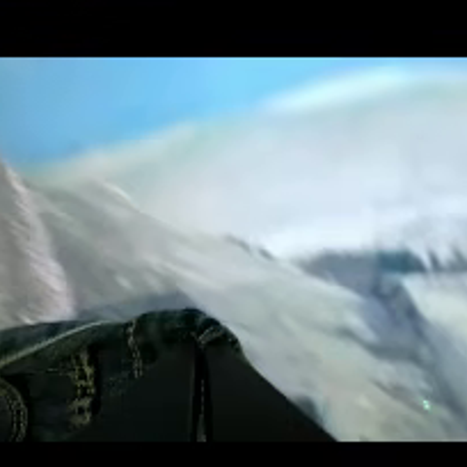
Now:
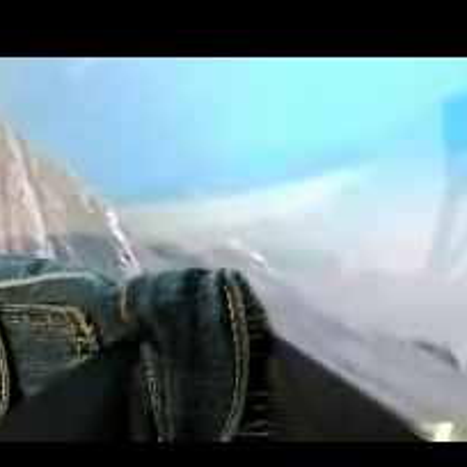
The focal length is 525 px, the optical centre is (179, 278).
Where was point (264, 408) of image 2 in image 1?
moved
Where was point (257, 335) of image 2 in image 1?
moved
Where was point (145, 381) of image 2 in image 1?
moved
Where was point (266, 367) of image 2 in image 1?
on the gripper
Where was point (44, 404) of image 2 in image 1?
on the gripper
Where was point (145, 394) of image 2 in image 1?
moved
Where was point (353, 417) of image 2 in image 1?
on the gripper
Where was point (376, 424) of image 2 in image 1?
on the gripper
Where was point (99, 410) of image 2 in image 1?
on the gripper
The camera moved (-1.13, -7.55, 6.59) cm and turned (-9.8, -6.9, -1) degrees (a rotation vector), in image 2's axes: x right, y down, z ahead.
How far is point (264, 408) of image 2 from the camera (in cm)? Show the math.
Same point in image 1: it moved, so can't triangulate
Estimated depth: about 12.1 cm
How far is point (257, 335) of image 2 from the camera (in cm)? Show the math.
Same point in image 1: it moved, so can't triangulate
Estimated depth: about 12.1 cm
